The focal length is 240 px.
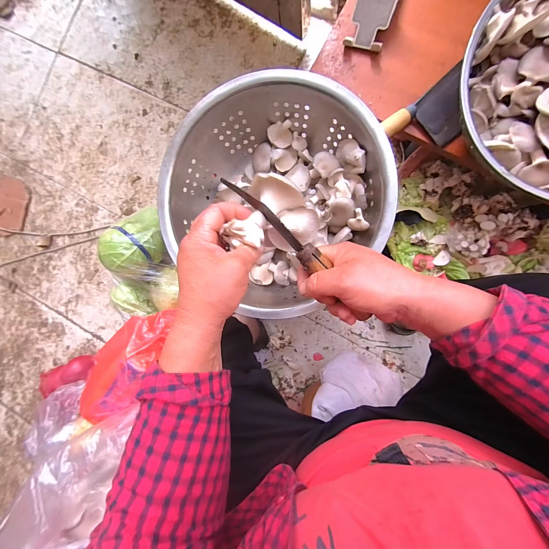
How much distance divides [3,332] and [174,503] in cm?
108.3

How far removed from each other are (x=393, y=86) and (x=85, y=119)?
919 millimetres

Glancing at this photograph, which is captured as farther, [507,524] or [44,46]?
[44,46]

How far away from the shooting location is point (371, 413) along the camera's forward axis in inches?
13.24

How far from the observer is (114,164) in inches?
30.99

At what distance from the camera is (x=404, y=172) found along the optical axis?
51.9 centimetres

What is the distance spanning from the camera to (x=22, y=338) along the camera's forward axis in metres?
0.831

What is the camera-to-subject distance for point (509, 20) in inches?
12.24

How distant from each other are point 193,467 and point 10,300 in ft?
3.419

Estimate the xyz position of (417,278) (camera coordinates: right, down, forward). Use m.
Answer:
(0.127, 0.004, 0.217)

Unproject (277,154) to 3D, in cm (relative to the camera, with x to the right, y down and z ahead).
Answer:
(0.6, -20.8, 42.1)

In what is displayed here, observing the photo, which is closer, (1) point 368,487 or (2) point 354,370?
(1) point 368,487

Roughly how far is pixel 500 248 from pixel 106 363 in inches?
34.83

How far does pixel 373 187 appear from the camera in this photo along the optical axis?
1.234 feet

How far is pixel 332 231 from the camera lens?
16.89 inches

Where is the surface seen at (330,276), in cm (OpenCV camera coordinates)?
(5.3, 0.2, 23.2)

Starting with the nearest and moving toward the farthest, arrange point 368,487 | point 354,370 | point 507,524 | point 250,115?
point 507,524, point 368,487, point 250,115, point 354,370

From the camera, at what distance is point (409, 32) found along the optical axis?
16.35 inches

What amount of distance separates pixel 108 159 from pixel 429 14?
88.8 centimetres

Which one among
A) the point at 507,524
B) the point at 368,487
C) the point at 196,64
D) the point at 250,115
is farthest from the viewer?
the point at 196,64

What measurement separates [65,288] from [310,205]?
2.883 ft

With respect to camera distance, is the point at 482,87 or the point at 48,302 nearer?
the point at 482,87

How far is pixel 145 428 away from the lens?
21.0cm
